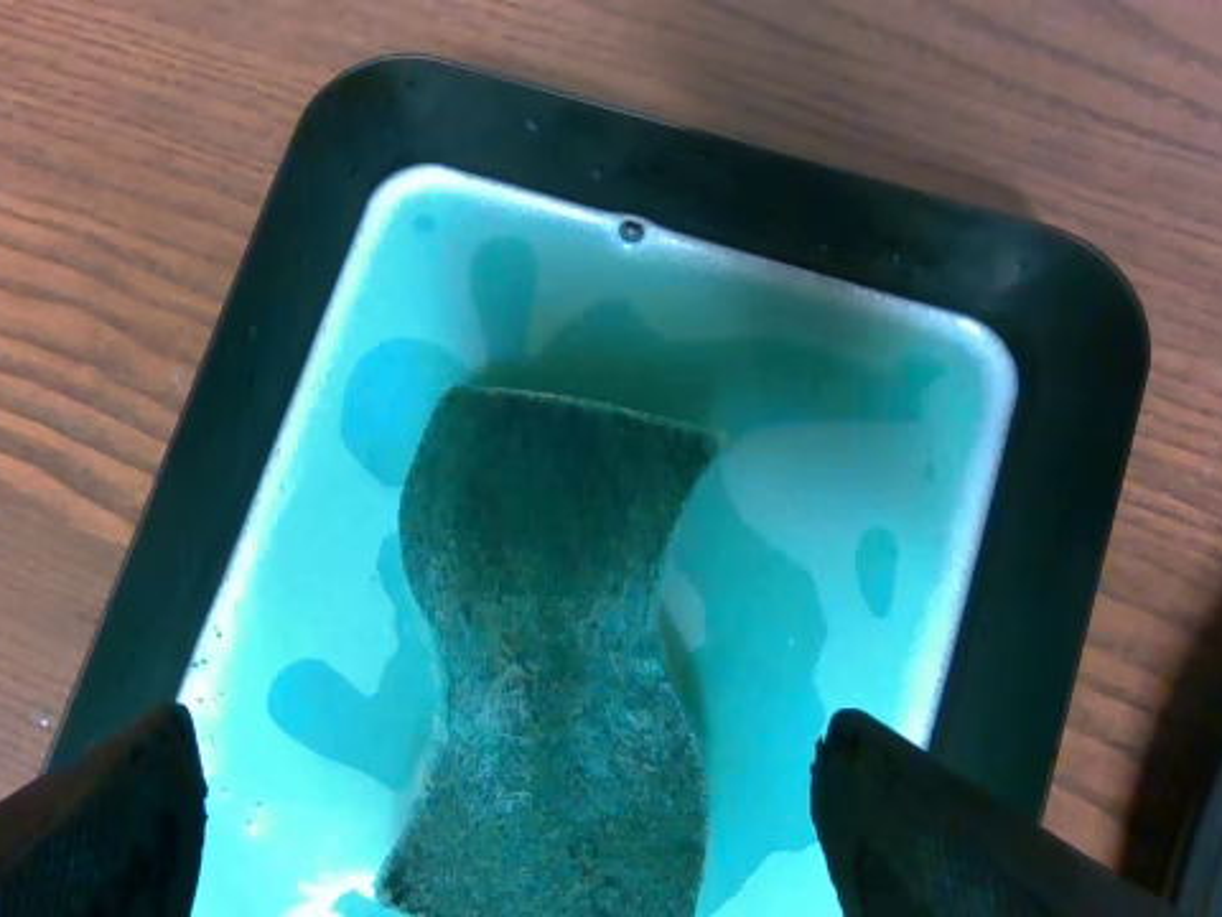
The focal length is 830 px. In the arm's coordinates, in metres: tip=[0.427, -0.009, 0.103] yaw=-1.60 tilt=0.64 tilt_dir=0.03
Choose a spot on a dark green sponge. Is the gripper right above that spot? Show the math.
Dark green sponge: pixel (553, 635)
Spot straight below the gripper: (516, 691)
Error right in the picture ~ 0.008 m
Error up in the picture ~ 0.011 m
Picture right, in the arm's axes = (cos(yaw), sin(yaw)) = (cos(-1.60), sin(-1.60)) = (-0.029, -1.000)
Picture up, in the arm's axes = (-sin(yaw), cos(yaw)) = (1.000, -0.029)
Move = error right * picture right + error up * picture up = 0.008 * (-0.029, -1.000) + 0.011 * (1.000, -0.029) = (0.011, -0.008) m
Target = tip + move = (0.427, -0.009) + (0.011, -0.008) = (0.438, -0.017) m
Length of the move = sqrt(0.011**2 + (-0.008)**2) = 0.014 m
Lined up (within 0.02 m)? 0.014 < 0.02, so yes
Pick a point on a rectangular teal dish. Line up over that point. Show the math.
Rectangular teal dish: pixel (324, 357)
Spot straight below the gripper: (516, 691)
Error right in the picture ~ -0.051 m
Error up in the picture ~ 0.081 m
Picture right, in the arm's axes = (cos(yaw), sin(yaw)) = (cos(-1.60), sin(-1.60)) = (-0.029, -1.000)
Picture up, in the arm's axes = (-sin(yaw), cos(yaw)) = (1.000, -0.029)
Move = error right * picture right + error up * picture up = -0.051 * (-0.029, -1.000) + 0.081 * (1.000, -0.029) = (0.082, 0.049) m
Target = tip + move = (0.427, -0.009) + (0.082, 0.049) = (0.509, 0.040) m
Length of the move = sqrt(0.082**2 + 0.049**2) = 0.096 m
Lined up before the move (within 0.02 m)? 0.096 >= 0.02, so no
